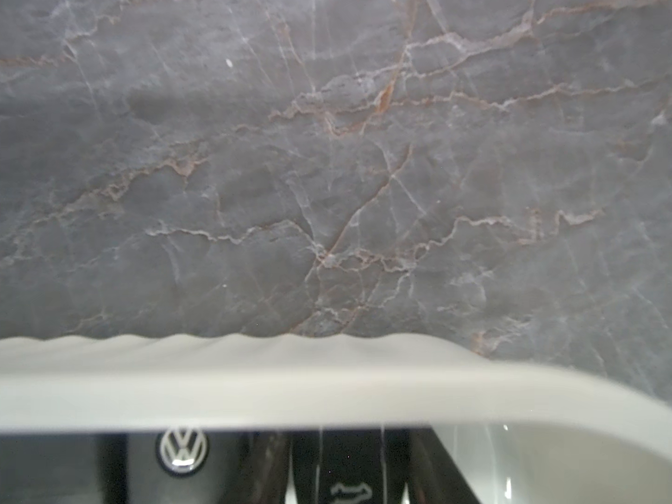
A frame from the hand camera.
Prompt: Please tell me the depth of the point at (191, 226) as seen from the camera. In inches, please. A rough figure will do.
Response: 4 in or so.

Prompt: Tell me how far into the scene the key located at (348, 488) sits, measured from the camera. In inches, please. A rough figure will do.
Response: I'd say 3 in.

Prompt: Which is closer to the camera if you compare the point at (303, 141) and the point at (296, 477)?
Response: The point at (296, 477) is closer to the camera.

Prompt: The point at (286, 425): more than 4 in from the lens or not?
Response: No.

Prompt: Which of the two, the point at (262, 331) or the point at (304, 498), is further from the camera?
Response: The point at (262, 331) is the more distant one.

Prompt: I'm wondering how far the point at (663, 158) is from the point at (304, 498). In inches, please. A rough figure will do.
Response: Around 6 in.

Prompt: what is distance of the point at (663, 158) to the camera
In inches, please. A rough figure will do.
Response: Close to 4 in.

